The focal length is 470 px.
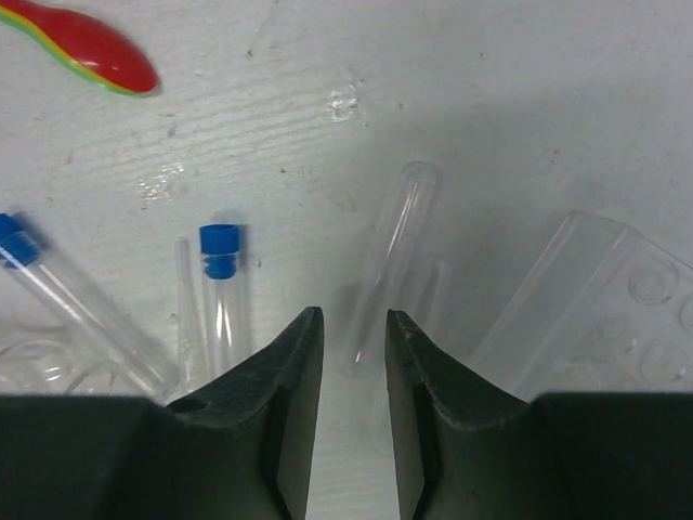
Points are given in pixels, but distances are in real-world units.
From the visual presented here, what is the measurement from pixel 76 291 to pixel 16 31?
0.087m

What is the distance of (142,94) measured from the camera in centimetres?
15.5

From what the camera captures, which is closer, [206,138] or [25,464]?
[25,464]

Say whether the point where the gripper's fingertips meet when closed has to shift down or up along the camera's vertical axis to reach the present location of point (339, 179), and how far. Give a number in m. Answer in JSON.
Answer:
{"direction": "up", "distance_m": 0.045}

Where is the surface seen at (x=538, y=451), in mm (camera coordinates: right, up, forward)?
(14, -14, 34)

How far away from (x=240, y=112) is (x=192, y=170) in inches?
1.02

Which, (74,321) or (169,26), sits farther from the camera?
(74,321)

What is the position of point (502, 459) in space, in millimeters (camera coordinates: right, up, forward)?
(14, -18, 42)

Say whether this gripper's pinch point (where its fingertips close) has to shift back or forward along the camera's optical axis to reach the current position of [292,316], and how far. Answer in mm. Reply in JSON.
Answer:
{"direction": "forward", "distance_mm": 22}

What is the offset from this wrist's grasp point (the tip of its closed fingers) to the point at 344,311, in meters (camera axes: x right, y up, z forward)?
(-0.003, -0.001, 0.021)

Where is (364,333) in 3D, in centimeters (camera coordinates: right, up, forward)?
(0.7, -2.7, 17.2)

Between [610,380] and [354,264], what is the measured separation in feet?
0.349

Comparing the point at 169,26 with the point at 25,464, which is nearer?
the point at 25,464

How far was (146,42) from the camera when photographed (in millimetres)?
152

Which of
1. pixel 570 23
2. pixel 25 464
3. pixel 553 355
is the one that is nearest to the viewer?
pixel 25 464

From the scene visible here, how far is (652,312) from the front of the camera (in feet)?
0.546

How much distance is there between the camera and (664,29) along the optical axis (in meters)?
0.145

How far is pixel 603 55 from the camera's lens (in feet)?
0.485

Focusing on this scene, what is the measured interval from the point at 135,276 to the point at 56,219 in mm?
33

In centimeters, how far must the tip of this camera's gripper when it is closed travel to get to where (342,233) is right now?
3.1

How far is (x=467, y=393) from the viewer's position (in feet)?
0.259

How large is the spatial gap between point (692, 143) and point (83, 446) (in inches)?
7.41

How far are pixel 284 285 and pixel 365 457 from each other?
76mm

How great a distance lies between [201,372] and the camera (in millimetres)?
178

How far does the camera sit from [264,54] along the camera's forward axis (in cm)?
15.2

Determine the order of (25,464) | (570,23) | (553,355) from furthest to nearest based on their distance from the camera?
1. (553,355)
2. (570,23)
3. (25,464)

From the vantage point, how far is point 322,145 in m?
0.158
